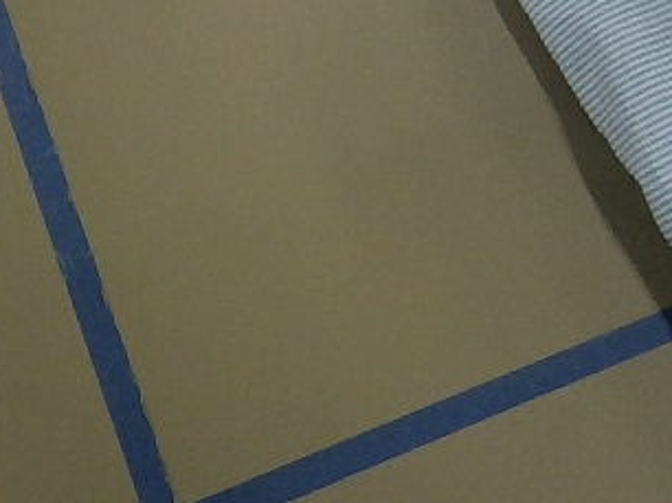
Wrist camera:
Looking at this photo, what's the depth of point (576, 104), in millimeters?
Estimated at 342 millimeters.

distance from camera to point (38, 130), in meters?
Estimated at 0.301 meters.

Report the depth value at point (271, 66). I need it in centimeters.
Somewhere near 32.1 centimeters.

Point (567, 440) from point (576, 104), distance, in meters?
About 0.110 meters apart.

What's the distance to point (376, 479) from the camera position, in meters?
Maybe 0.298 meters.

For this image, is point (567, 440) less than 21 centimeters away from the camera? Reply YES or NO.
NO

